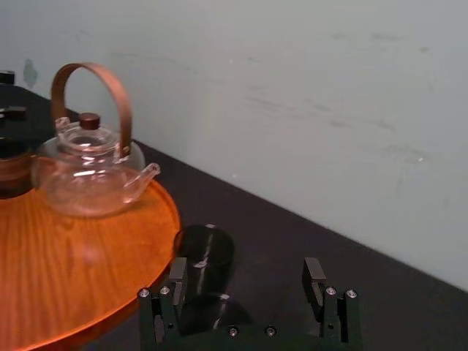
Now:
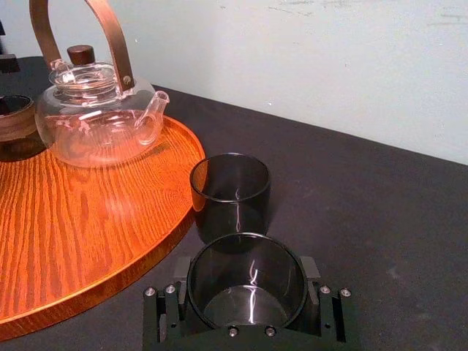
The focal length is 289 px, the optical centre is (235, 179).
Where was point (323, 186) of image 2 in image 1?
[271, 255]
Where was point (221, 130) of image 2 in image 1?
[191, 194]
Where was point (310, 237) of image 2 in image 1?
[258, 298]
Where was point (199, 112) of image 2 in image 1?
[174, 173]
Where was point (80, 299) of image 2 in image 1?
[71, 339]
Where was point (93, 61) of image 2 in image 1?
[97, 128]
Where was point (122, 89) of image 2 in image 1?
[120, 156]
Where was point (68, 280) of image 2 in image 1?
[57, 322]
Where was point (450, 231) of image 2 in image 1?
[357, 301]
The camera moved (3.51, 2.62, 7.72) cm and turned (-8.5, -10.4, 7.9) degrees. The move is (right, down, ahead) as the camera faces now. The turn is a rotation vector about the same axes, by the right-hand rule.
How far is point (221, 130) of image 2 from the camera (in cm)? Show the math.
In image 1: (191, 194)
Lens distortion: small
Corrected for the turn = (191, 194) rotated by (8.5, 10.4, -7.9) degrees = (243, 153)
Shift in y = 153 - 130 = 23 px
Pixels from centre = 153 - 179 = -26 px
Depth = (focal length * move down - pixels from centre * move ahead) / shift = (289 * 2.62 - (-26) * 7.72) / 23 = (757.18 - (-200.72)) / 23 = 957.9 / 23 = 41.6 cm
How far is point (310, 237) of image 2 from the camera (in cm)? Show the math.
In image 1: (258, 298)
Lens distortion: small
Corrected for the turn = (258, 298) rotated by (8.5, 10.4, -7.9) degrees = (323, 246)
Shift in x = 323 - 310 = 13 px
Pixels from centre = 323 - 235 = 88 px
Depth = (focal length * move right - pixels from centre * move ahead) / shift = (289 * 3.51 - 88 * 7.72) / 13 = (1014.39 - 679.36) / 13 = 335.03 / 13 = 25.8 cm
